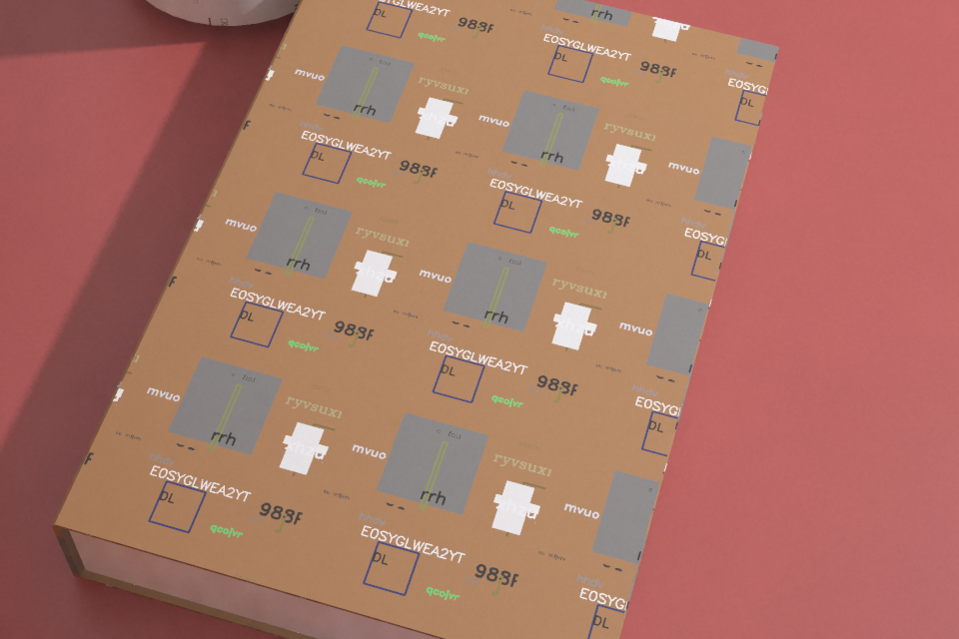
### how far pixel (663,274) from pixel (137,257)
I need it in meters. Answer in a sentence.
I'd say 0.144 meters.

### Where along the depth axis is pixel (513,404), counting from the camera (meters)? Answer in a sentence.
Its depth is about 0.419 meters.

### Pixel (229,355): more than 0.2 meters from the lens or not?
yes

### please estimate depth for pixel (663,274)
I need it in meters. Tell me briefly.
Depth: 0.439 meters.

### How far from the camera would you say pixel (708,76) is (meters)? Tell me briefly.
About 0.474 meters from the camera.

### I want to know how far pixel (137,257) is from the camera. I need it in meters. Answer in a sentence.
Pixel (137,257) sits about 0.475 meters away.

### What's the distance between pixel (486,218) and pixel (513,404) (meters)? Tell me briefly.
Best guess: 0.055 meters.

